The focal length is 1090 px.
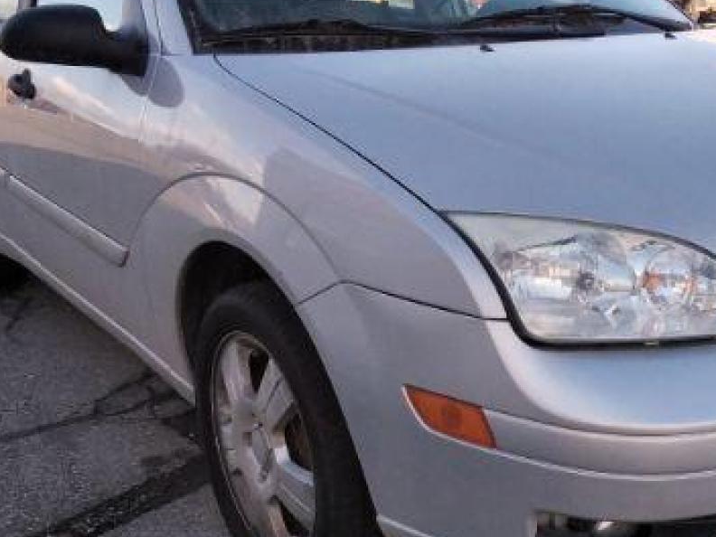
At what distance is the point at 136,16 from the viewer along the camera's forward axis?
9.17 ft

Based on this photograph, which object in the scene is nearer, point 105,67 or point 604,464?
point 604,464

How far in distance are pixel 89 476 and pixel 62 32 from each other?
1.28 m

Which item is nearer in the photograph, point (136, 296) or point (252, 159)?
point (252, 159)

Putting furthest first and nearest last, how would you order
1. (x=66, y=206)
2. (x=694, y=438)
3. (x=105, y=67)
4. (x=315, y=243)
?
(x=66, y=206) > (x=105, y=67) > (x=315, y=243) > (x=694, y=438)

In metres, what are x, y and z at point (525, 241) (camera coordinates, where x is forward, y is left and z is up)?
(1.83, -0.28, 0.04)

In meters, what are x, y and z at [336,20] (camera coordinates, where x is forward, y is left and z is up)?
(2.77, 0.05, 0.62)

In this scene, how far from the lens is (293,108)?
221cm

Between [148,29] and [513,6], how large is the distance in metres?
0.99

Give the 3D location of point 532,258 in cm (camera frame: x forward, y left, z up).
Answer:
(182, -29, 2)

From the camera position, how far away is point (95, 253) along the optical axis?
3.13m

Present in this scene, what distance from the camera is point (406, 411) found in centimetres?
190

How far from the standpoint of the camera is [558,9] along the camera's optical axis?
3047mm

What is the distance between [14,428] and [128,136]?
1.28m

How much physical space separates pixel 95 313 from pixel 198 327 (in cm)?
81

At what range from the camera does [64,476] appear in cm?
320

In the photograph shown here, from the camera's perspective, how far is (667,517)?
175cm

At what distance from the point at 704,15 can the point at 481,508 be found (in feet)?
74.5

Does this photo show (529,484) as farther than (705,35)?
No

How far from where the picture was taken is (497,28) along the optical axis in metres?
2.85

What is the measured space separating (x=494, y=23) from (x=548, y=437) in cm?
148

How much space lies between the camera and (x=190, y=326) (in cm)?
268

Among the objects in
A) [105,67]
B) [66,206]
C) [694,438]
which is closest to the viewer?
[694,438]
